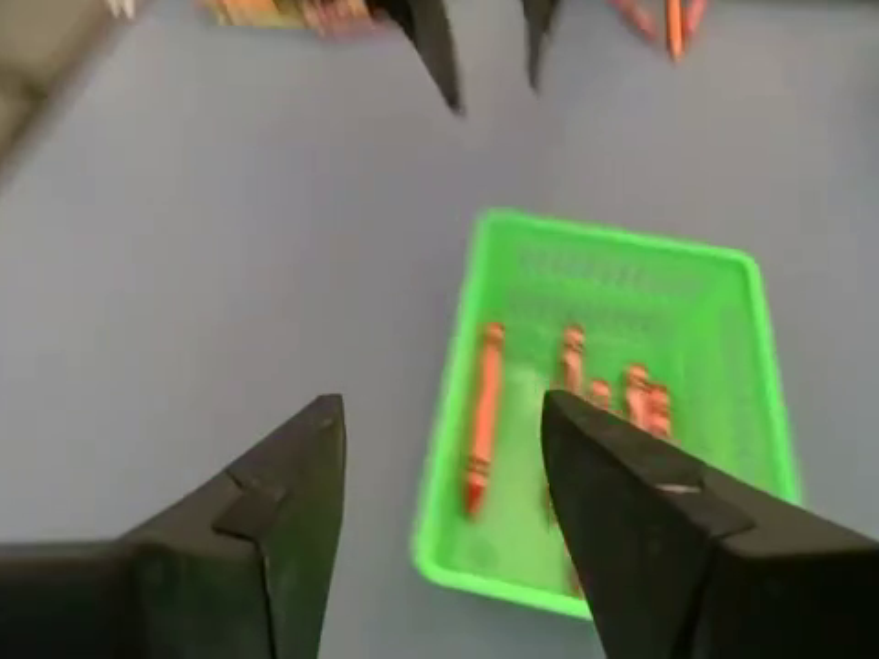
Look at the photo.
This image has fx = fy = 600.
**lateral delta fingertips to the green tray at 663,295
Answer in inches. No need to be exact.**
right by 4 inches

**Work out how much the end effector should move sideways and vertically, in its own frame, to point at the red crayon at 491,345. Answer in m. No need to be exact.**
right by 0.04 metres and down by 0.05 metres

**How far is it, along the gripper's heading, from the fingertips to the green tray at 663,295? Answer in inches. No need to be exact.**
around 6 inches

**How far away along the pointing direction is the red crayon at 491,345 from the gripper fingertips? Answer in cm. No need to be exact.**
around 16 centimetres

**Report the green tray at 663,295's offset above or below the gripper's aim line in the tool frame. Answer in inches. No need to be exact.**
down by 1 inch

